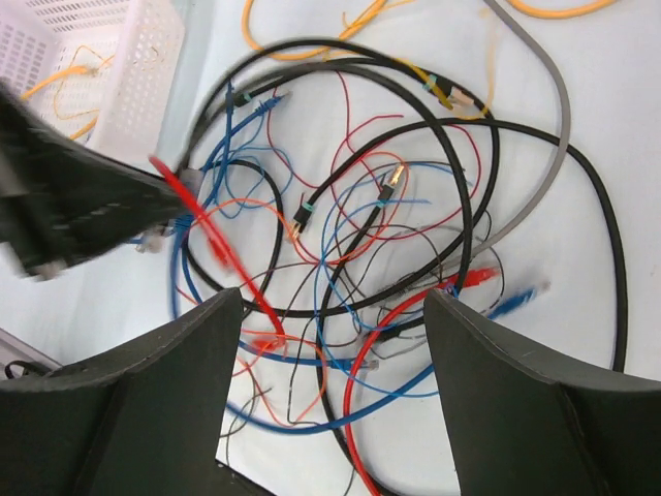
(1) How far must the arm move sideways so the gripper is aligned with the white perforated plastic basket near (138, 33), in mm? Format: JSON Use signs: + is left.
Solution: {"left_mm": 206}
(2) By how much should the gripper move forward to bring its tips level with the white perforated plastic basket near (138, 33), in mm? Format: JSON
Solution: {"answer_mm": 364}
